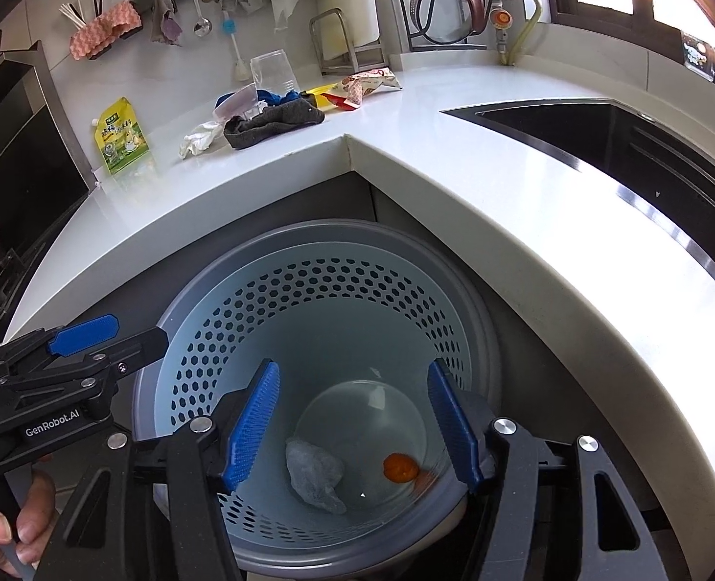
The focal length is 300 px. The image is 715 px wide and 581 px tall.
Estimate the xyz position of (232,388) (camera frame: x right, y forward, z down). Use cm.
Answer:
(-13.5, 29.4, 10.5)

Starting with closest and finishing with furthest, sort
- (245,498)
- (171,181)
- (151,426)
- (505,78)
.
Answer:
(151,426) < (245,498) < (171,181) < (505,78)

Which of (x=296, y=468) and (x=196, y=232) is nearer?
(x=196, y=232)

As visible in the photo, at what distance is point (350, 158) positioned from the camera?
9.62 inches

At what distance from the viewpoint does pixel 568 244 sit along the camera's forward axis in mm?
103

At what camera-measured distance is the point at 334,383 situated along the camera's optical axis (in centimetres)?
41.4

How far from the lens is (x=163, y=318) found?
8.67 inches

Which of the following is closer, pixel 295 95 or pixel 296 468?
pixel 295 95

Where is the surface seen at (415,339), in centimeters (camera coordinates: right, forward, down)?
(5.5, 28.1, 4.6)

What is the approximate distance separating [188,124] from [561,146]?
76.7cm

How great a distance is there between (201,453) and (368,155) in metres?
0.210

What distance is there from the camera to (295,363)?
36.5 centimetres

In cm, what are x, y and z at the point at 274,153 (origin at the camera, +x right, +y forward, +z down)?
(-6.9, 22.9, -11.5)

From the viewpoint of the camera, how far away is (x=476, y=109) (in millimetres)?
239

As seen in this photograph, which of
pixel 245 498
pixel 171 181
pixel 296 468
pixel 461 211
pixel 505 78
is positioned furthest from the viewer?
pixel 505 78

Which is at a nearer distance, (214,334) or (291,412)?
(214,334)

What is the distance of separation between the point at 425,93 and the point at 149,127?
66.1 centimetres

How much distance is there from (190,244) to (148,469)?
0.219 metres

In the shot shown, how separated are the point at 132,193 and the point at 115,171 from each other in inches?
16.45

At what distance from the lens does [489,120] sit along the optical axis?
211mm

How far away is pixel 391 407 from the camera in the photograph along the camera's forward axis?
0.380 metres

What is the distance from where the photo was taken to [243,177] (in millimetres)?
218

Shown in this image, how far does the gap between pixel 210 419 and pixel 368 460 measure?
0.321 meters
